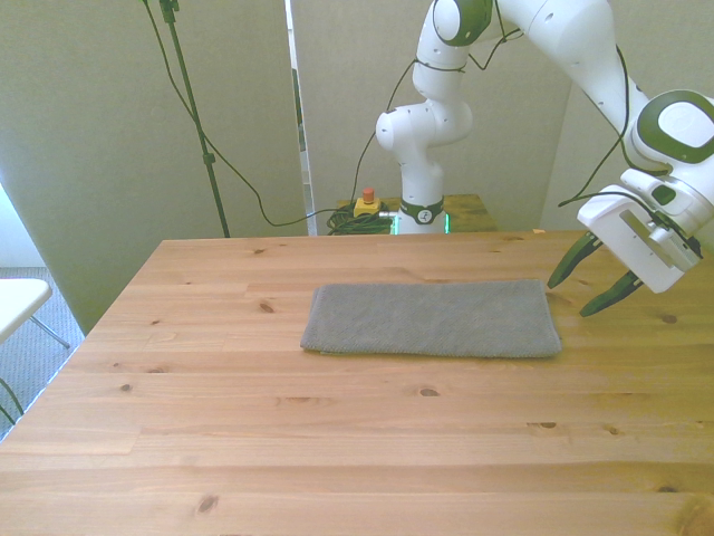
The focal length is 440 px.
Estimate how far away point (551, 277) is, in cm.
68.3
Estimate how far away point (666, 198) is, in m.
0.59
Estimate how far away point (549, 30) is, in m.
0.68
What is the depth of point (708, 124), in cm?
57.0
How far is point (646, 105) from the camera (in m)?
0.62
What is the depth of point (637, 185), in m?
0.60
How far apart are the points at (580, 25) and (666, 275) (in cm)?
39.8
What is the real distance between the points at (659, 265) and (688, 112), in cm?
21.6
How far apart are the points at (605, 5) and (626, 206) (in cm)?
30.5
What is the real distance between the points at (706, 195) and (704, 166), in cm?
4.0
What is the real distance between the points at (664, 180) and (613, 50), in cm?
23.5
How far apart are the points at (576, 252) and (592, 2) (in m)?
0.37
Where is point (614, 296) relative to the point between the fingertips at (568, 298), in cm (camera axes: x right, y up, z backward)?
6.6, 0.4, 1.2
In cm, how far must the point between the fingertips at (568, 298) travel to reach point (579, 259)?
7.6
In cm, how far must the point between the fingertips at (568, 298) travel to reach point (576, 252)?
8.2
